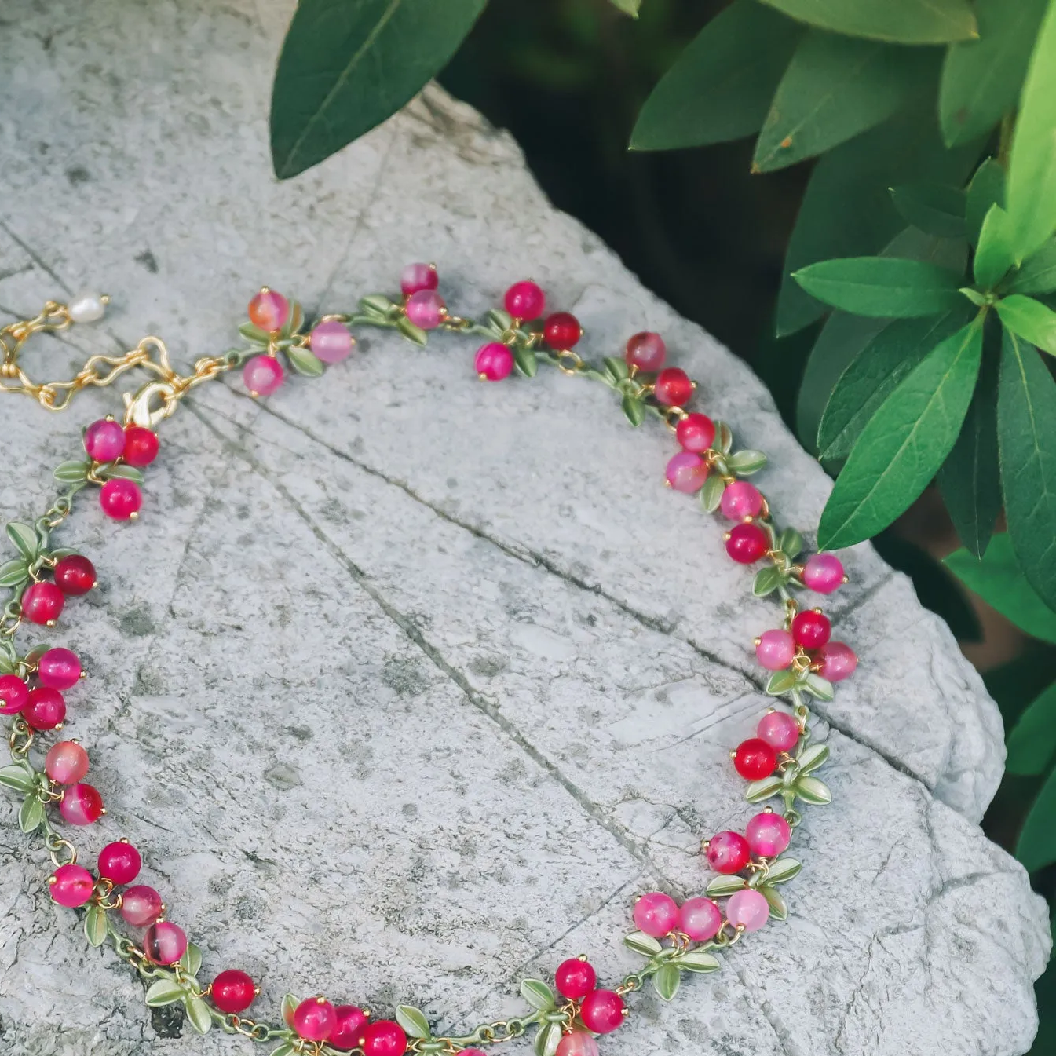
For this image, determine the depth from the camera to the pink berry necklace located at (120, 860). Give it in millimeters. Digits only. 334
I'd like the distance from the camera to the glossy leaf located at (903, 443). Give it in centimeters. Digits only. 31.0
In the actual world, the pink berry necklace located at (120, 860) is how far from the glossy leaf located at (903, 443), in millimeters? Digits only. 156
